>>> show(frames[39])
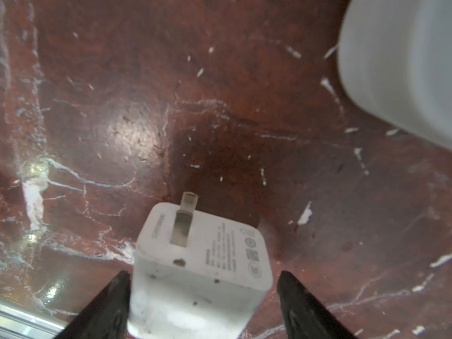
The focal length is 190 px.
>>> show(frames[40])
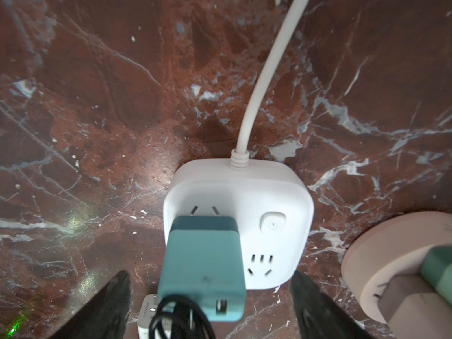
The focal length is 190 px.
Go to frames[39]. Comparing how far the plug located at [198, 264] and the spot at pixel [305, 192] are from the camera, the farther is the spot at pixel [305, 192].
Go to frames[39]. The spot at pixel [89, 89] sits 7 centimeters from the camera.
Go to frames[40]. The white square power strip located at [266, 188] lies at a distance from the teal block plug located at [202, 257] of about 5 centimeters.
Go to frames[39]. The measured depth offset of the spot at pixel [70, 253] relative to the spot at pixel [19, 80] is 4 centimeters.
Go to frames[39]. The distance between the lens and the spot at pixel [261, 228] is 10 centimeters.
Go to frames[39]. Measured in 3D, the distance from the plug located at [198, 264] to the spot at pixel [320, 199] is 6 centimeters.
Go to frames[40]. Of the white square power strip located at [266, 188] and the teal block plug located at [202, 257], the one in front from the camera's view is the teal block plug.
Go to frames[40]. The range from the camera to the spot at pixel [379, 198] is 16 centimeters.
